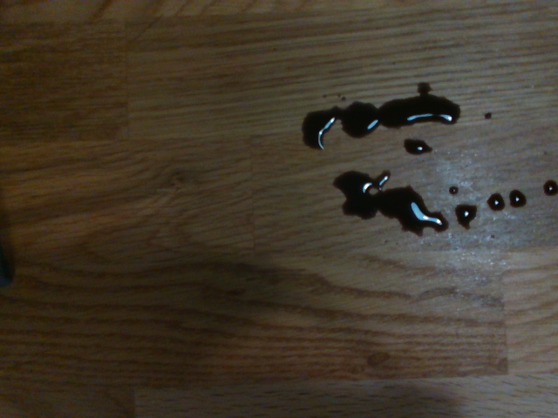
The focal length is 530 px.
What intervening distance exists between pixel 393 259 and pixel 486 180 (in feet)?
0.161

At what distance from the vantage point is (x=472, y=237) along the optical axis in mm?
213

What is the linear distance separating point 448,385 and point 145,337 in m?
0.121

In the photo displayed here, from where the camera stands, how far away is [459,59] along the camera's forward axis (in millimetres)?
217

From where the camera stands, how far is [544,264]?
0.212 metres

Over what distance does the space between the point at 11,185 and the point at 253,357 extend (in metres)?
0.118

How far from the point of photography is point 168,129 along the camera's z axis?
0.700 feet

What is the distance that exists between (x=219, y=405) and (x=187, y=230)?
0.230ft

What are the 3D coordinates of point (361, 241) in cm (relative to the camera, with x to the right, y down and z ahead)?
(3.3, 1.5, 21.3)

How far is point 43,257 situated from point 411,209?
148 mm

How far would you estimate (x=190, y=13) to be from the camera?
0.214 m

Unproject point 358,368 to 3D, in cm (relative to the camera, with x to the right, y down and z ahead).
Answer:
(3.1, 6.5, 21.0)

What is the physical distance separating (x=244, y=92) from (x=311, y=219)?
5.8 cm

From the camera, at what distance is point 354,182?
0.214 m

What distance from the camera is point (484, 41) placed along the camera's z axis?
0.217 m

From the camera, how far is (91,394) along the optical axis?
209mm

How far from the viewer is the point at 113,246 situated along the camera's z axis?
0.695ft

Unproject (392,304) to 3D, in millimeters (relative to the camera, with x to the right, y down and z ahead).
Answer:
(45, 40, 211)
